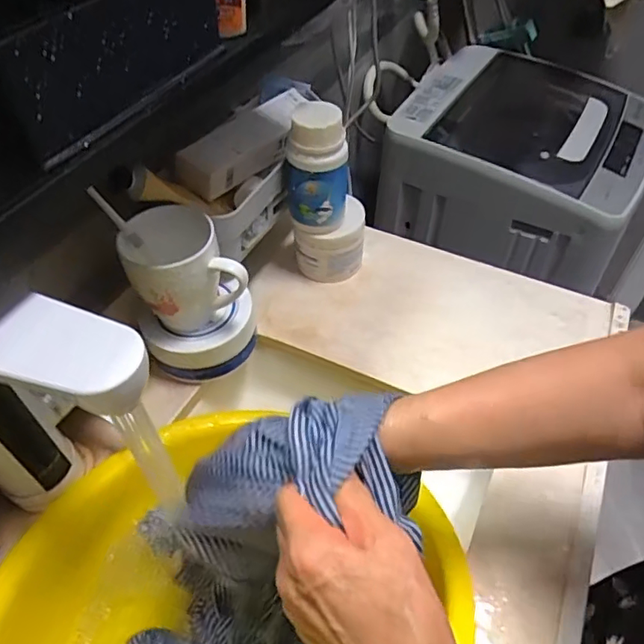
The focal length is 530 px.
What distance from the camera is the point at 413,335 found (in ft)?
1.945

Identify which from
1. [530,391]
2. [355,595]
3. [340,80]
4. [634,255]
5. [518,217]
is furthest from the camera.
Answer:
[634,255]

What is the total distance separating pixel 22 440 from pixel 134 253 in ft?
0.583

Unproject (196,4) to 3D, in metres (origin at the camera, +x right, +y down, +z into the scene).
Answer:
(-0.079, -0.200, 0.334)

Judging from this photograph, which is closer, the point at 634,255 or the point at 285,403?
the point at 285,403

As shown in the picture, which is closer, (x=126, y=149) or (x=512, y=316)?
(x=126, y=149)

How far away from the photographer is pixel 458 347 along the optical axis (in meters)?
0.585

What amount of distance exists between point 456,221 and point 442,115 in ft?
0.614

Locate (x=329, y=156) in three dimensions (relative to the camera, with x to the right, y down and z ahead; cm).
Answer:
(0.7, -16.3, 52.2)

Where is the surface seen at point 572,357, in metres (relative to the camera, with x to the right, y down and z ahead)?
(0.153, 0.022, 0.324)

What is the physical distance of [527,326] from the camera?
600mm

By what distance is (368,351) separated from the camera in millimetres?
586

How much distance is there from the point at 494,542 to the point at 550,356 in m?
0.196

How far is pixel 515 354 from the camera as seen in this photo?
0.584 m

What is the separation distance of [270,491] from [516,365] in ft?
0.568

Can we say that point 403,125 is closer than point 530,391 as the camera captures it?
No

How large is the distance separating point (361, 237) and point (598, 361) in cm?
34.6

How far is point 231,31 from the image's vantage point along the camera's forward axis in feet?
1.239

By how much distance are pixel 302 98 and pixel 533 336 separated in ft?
1.270

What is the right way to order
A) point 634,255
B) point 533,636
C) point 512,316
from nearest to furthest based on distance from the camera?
1. point 533,636
2. point 512,316
3. point 634,255

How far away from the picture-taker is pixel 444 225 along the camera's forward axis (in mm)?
956

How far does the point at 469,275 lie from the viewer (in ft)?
2.106

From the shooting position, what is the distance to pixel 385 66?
944 mm
